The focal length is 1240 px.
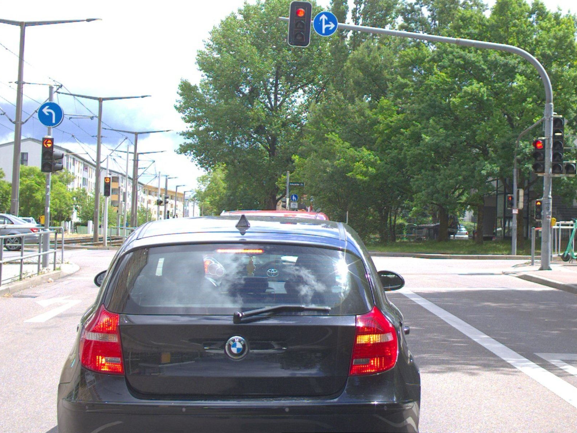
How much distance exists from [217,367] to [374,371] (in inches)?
27.1

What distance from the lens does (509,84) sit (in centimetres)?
5988

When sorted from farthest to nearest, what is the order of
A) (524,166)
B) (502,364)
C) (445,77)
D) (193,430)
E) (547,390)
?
(445,77) > (524,166) > (502,364) > (547,390) > (193,430)

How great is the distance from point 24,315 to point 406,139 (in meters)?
48.6

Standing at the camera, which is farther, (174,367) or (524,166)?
(524,166)

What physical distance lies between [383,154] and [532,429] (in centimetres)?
5644

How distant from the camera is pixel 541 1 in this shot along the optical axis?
196 feet

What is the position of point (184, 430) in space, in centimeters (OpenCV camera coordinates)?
(-44, 89, 516)

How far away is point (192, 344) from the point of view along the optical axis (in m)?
5.32

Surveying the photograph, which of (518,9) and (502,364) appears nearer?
(502,364)

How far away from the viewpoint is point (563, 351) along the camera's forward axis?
13219 millimetres

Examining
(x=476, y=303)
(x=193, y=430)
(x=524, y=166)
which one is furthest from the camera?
(x=524, y=166)

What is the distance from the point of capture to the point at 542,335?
14.9m

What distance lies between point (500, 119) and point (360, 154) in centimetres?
748

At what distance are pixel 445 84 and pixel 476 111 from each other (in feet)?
13.8

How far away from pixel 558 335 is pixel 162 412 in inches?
406

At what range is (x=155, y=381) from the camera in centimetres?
531

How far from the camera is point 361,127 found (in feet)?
235

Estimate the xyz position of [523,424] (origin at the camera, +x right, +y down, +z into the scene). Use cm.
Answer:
(166, 146, 871)

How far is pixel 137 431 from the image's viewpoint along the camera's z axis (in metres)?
5.28

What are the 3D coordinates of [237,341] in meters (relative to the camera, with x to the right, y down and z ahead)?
(-0.22, 0.53, 5.33)

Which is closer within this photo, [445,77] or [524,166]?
[524,166]

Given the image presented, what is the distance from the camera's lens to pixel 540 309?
61.9 feet
